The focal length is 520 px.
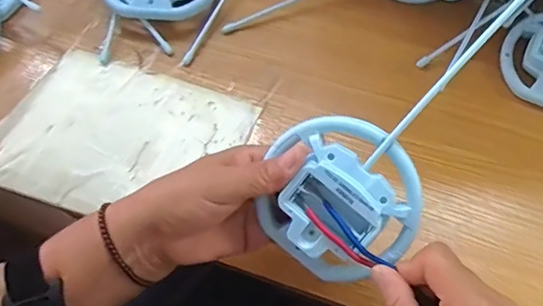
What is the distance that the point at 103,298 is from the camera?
356mm

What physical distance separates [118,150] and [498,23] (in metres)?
0.313

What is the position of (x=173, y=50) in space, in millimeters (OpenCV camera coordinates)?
(-88, -96, 501)

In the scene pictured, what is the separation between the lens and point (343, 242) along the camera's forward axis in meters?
0.316

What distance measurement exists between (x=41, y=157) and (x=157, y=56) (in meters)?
0.130

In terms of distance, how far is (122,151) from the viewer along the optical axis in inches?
17.75

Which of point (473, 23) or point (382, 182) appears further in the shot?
point (473, 23)

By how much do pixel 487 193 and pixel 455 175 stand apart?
0.029 meters

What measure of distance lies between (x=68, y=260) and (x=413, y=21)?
364 millimetres

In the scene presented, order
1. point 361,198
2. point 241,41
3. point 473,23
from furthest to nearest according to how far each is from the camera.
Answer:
point 241,41, point 473,23, point 361,198

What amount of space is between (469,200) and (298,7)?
0.810 feet

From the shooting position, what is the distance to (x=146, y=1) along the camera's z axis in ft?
1.634

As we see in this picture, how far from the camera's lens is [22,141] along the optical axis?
0.469 m

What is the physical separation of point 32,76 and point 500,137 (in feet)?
1.405

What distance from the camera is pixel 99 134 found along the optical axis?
46.1 cm

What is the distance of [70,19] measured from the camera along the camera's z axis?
537 millimetres

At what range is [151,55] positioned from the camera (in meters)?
0.504

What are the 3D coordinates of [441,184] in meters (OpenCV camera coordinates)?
(0.138, 0.025, 0.406)

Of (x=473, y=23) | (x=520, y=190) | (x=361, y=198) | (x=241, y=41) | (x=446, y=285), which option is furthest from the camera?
(x=241, y=41)

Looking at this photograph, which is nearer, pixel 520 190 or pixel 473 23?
pixel 520 190

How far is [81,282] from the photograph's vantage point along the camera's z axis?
34.7 centimetres

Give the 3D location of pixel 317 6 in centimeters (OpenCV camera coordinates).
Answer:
(4.7, -14.5, 50.6)

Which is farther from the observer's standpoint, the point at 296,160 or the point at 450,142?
the point at 450,142
